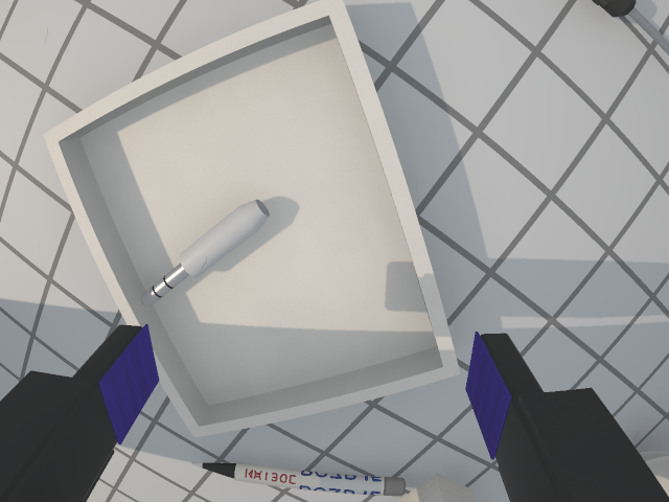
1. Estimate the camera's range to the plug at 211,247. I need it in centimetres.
It's 16.7 centimetres away.
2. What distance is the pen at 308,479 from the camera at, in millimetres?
It's roughly 214 millimetres from the lens.
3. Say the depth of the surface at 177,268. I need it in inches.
6.9 inches from the camera.
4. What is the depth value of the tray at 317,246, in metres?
Looks like 0.178 metres.
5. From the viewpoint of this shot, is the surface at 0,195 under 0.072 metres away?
No
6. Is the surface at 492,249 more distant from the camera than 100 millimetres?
Yes
